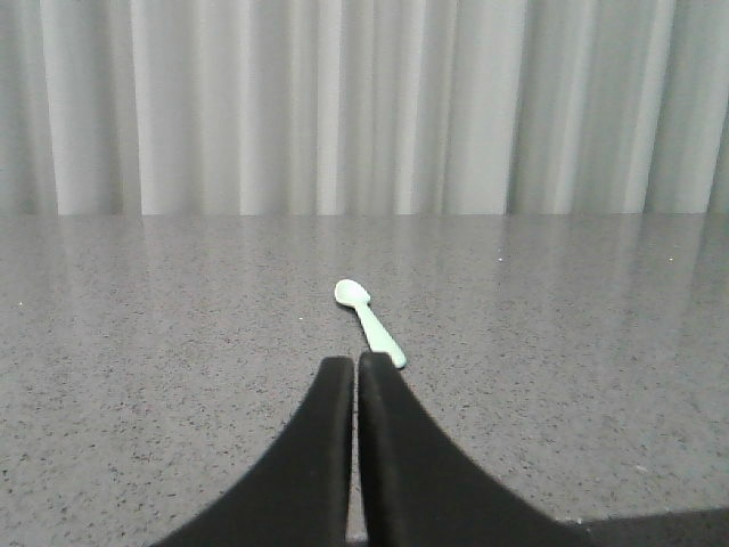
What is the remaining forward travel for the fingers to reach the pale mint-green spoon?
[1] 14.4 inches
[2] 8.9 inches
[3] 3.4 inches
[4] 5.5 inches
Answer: [1] 14.4 inches
